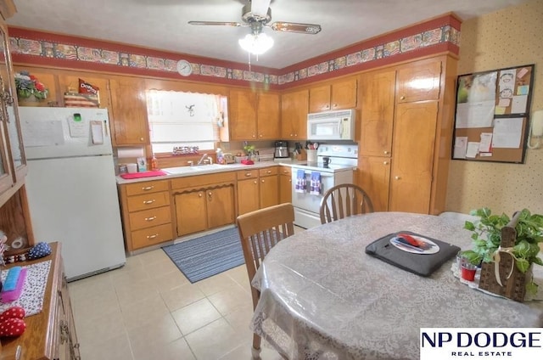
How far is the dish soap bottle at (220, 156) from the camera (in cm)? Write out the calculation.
Edge pixels: (219, 147), (221, 164)
True size ≈ 25.6 cm
Size in the image = √((221 − 219)² + (164 − 147)²) = 17 px
Focal length ≈ 260 px
Depth = focal length × true size ÷ size in the image = 260 × 25.6 ÷ 17 = 391.5 cm
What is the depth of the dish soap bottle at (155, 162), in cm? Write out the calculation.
Edge pixels: (153, 153), (155, 170)
True size ≈ 22.3 cm
Size in the image = √((155 − 153)² + (170 − 153)²) = 17 px
Depth = focal length × true size ÷ size in the image = 260 × 22.3 ÷ 17 = 341.1 cm
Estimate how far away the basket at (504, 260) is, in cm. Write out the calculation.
Edge pixels: (521, 211), (498, 295)
True size ≈ 29.4 cm
Size in the image = √((521 − 498)² + (295 − 211)²) = 87 px
Depth = focal length × true size ÷ size in the image = 260 × 29.4 ÷ 87 = 87.9 cm
